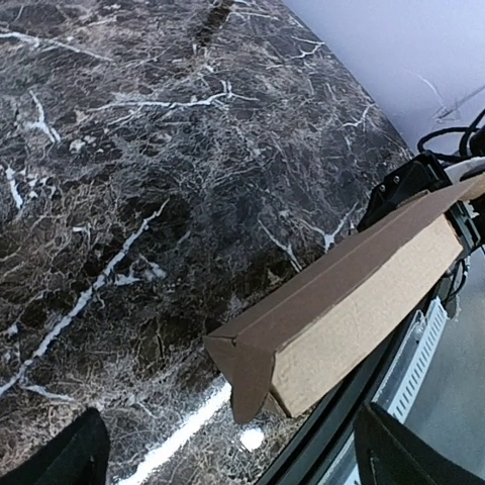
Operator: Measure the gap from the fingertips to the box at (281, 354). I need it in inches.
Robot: 3in.
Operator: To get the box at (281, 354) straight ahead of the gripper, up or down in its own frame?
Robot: Down.
